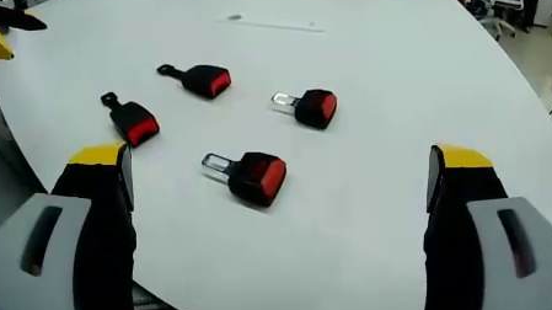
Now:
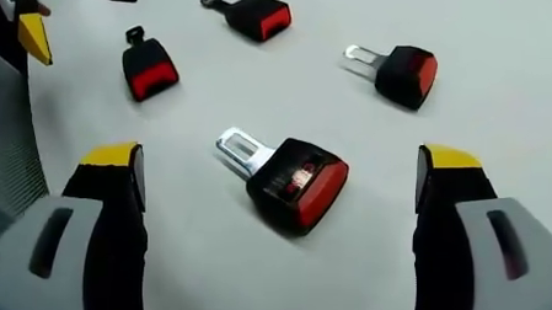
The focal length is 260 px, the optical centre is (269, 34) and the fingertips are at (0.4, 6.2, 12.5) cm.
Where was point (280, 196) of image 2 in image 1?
[250, 181]
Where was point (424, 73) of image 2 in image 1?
[326, 105]
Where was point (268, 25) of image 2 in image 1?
[216, 86]
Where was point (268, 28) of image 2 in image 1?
[216, 88]
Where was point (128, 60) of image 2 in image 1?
[117, 118]
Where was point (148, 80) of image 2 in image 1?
[139, 131]
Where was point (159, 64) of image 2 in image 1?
[145, 119]
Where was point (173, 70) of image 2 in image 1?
[155, 123]
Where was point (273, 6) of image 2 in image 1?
[217, 72]
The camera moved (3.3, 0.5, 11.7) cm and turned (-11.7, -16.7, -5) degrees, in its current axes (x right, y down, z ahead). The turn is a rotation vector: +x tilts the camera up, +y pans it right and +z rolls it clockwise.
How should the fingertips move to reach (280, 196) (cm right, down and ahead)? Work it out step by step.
In image 1: (250, 181)
Lens distortion: large, but it has little effect on this depth
With the camera's turn undone = (250, 181) rotated by (11.7, 16.7, 5) degrees = (315, 120)
Disparity in y = 120 − 196 = -76 px
Pixels from centre = 120 − 34 = 86 px
Depth = (focal length × move down − pixels from centre × move ahead) / disparity = (260 × 0.5 − 86 × 11.7) / (-76) = (130 − 1006.2) / (-76) = -876.2 / (-76) = 11.5 cm
Right of the camera ≈ 0.6 cm
Down from the camera ≈ 8.3 cm
From the fingertips = (right, down, depth) − fingertips = (0.6, 8.3, 11.5) − (0.4, 6.2, 12.5) = (0.2, 2.1, -1.0) cm
Between the fingers? no
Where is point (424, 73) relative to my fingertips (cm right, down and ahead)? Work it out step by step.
In image 1: (326, 105)
Lens distortion: too large to triangulate
Depth ≈ 18.9 cm
Right of the camera ≈ 13.0 cm
Down from the camera ≈ 3.3 cm
From the fingertips = (right, down, depth) − fingertips = (13.0, 3.3, 18.9) − (0.4, 6.2, 12.5) = (12.6, -2.9, 6.4) cm
Between the fingers? no
